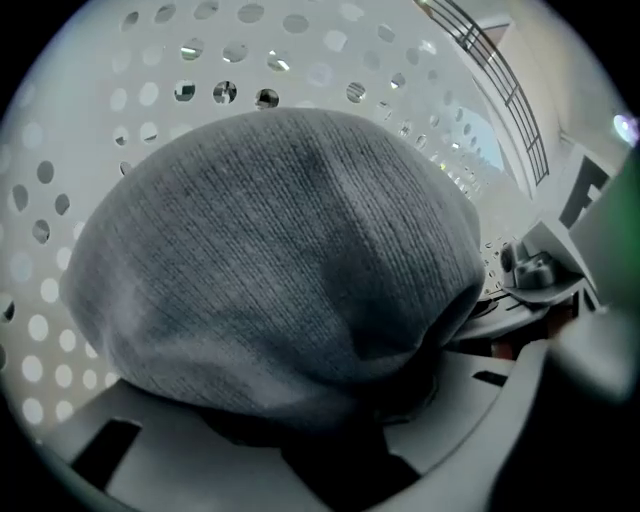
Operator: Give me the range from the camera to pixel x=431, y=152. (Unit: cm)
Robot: Depth: 185 cm.
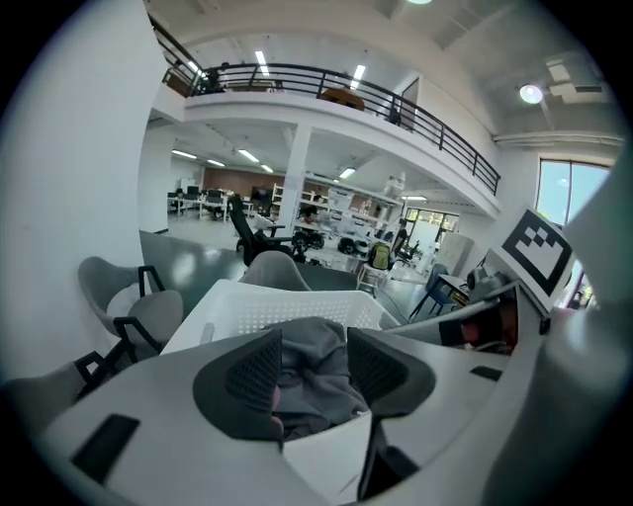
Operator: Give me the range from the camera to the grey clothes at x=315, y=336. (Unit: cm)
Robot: Depth: 30 cm.
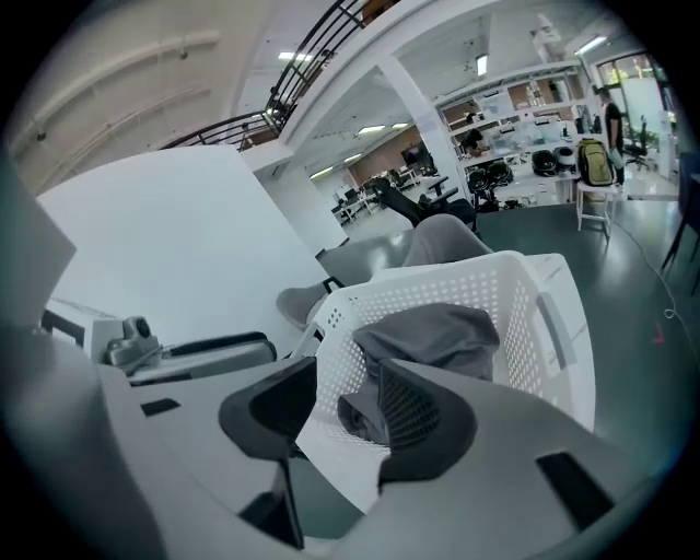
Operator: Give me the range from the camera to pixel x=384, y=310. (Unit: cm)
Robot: Depth: 34 cm.
